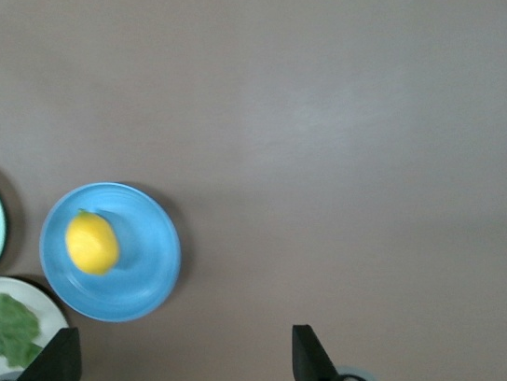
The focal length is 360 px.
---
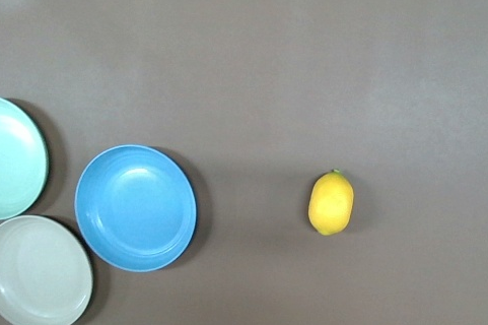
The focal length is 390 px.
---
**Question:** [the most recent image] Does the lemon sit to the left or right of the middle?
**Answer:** right

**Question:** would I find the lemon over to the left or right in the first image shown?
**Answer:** left

